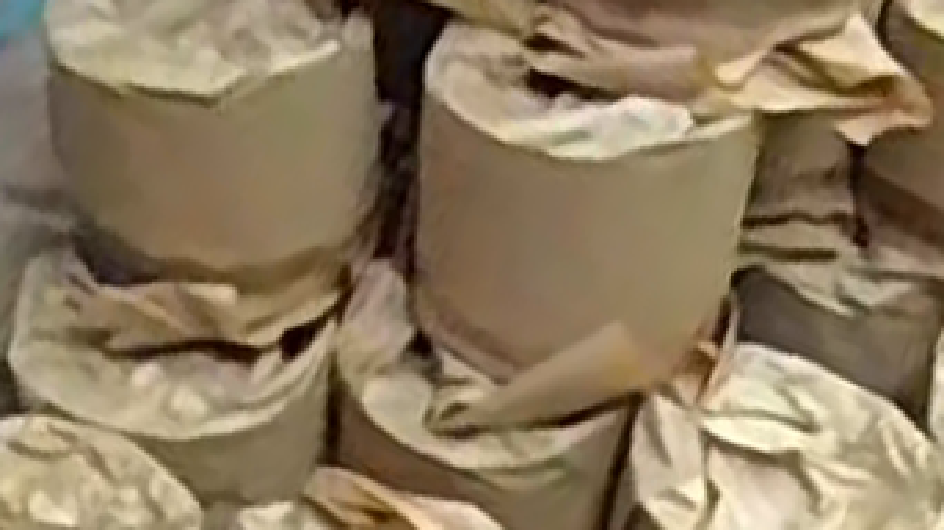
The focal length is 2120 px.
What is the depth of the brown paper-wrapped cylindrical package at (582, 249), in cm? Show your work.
Endpoints: (494, 30), (494, 427)
True span: about 11.4 cm
Span in pixels = 427 - 30 = 397 px
Distance = focal length * true span / span in pixels = 2120 * 11.4 / 397 = 60.9 cm
